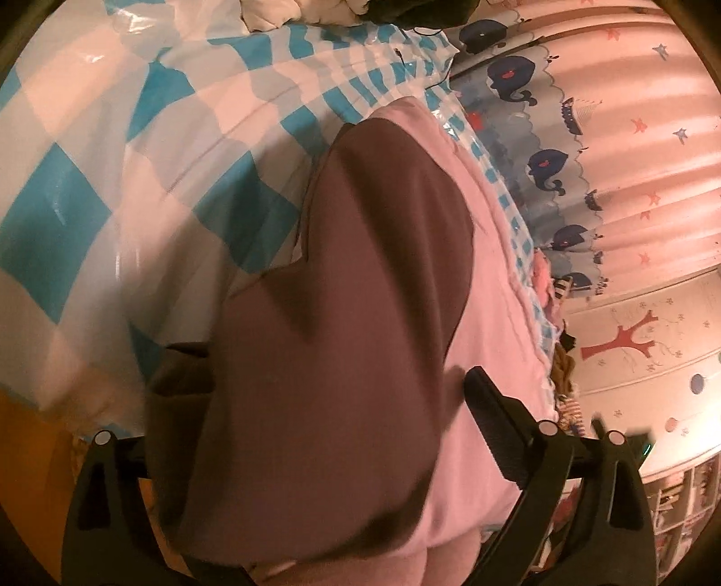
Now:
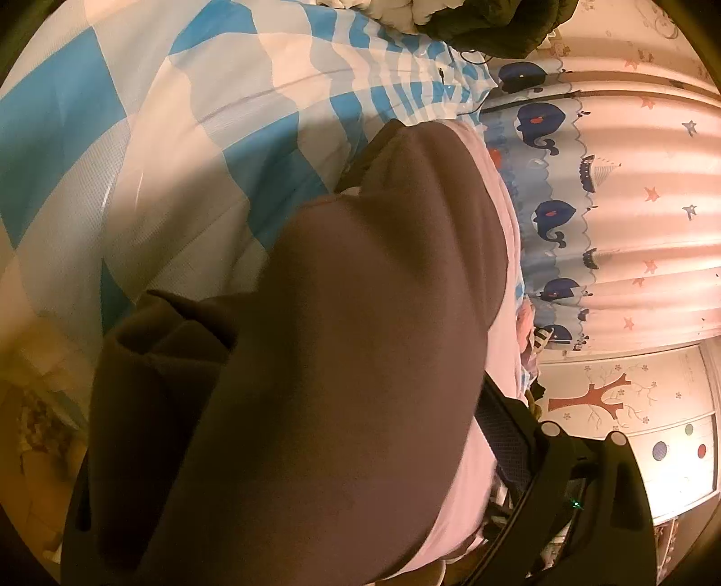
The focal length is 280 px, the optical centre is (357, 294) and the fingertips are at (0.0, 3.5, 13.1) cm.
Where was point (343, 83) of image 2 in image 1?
[291, 102]
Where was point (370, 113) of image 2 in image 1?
[328, 118]
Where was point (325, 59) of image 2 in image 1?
[268, 86]
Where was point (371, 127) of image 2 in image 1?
[331, 131]
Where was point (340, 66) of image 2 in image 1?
[285, 87]
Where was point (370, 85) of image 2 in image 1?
[322, 92]
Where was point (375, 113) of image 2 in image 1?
[333, 116]
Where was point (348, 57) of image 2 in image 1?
[292, 72]
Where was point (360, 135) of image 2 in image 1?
[321, 143]
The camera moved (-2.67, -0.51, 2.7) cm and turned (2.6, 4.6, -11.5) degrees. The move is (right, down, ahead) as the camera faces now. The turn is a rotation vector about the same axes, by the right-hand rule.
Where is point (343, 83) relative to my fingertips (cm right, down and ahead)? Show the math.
Same point in image 1: (291, 102)
Lens distortion: too large to triangulate
Estimated depth ≈ 15.9 cm
Right of the camera ≈ -1.0 cm
Down from the camera ≈ -15.2 cm
Offset = (right, down, depth) - fingertips = (-1.0, -15.2, 15.9) - (0.0, 3.5, 13.1) = (-1.0, -18.7, 2.8) cm
Is that point where the fingertips would close? no
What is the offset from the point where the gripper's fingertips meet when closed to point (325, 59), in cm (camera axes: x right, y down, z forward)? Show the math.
Same point in image 1: (268, 86)
Lens distortion: too large to triangulate
Estimated depth ≈ 13.1 cm
Right of the camera ≈ -2.1 cm
Down from the camera ≈ -15.1 cm
Offset = (right, down, depth) - fingertips = (-2.1, -15.1, 13.1) - (0.0, 3.5, 13.1) = (-2.1, -18.6, 0.0) cm
Is that point where the fingertips would close? no
